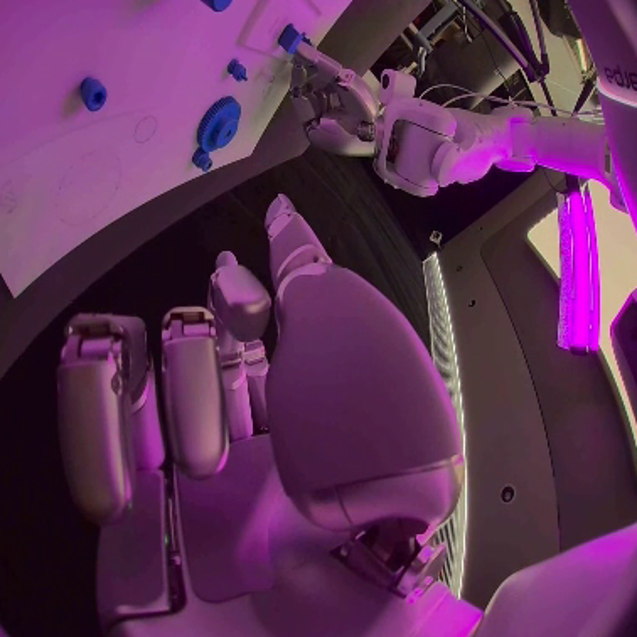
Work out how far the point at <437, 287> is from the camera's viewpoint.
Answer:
225 centimeters.
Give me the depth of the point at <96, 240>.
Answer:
16 centimeters.
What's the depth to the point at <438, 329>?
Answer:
194 centimeters.
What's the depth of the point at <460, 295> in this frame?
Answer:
194 centimeters.
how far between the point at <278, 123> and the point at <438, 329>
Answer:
200 centimeters.
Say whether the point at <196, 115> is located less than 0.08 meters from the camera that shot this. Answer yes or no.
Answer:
No.
